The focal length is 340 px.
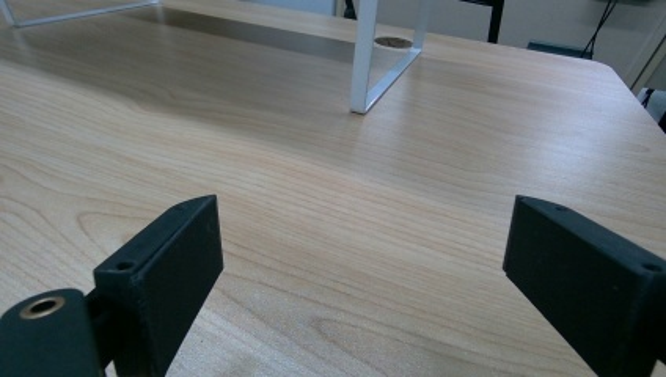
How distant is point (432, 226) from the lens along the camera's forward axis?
0.725ft

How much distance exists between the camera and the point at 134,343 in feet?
0.205

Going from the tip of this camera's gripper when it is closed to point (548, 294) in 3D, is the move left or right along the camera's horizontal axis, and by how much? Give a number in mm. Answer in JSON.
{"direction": "right", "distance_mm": 46}

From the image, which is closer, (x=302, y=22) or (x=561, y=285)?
(x=561, y=285)

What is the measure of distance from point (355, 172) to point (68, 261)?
185 millimetres

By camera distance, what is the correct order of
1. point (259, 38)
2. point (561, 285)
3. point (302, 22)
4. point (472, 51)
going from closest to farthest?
1. point (561, 285)
2. point (259, 38)
3. point (472, 51)
4. point (302, 22)

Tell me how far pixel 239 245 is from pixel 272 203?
41mm

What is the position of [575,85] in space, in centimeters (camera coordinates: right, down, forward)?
(34.6, -14.6, 48.2)

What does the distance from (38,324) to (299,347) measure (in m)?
0.114

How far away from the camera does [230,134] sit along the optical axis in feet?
0.965

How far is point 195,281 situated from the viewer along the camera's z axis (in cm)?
8.1

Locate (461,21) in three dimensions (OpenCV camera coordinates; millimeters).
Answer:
(819, -1066, 2166)

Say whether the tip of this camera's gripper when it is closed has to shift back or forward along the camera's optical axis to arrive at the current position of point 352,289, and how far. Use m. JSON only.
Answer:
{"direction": "forward", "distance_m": 0.065}

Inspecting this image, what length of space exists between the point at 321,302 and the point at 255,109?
226 mm

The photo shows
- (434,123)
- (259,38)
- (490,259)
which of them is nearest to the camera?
(490,259)

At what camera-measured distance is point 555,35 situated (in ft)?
6.976

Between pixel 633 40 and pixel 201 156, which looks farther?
pixel 633 40

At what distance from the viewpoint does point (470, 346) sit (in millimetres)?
158

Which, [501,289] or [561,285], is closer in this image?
[561,285]

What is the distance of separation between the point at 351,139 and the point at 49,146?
0.236m

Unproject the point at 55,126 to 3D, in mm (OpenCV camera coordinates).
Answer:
(-230, -51, 281)

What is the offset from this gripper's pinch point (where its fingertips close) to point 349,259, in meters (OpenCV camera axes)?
(0.001, 0.034, 0.081)

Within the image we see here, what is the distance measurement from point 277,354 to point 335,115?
0.791ft

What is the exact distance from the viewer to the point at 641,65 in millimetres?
2085

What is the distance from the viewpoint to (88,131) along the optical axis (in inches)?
11.00

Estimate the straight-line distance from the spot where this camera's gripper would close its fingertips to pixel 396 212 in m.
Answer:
0.122

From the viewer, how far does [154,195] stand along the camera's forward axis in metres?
0.222
